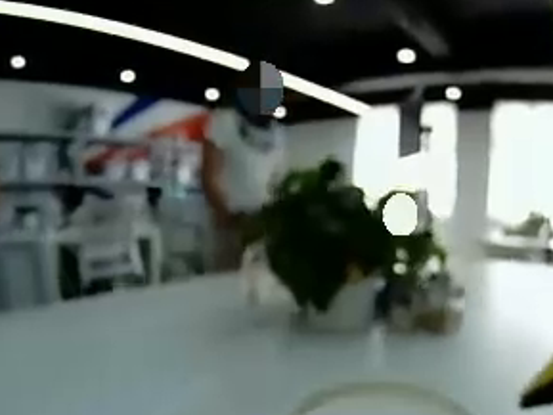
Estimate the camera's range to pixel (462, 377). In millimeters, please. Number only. 501
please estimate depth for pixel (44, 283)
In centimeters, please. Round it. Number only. 93
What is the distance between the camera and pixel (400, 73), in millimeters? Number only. 5067
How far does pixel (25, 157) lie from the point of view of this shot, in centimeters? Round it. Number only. 418
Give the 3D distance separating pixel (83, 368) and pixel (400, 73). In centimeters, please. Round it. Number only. 531
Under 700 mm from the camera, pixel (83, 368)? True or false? true
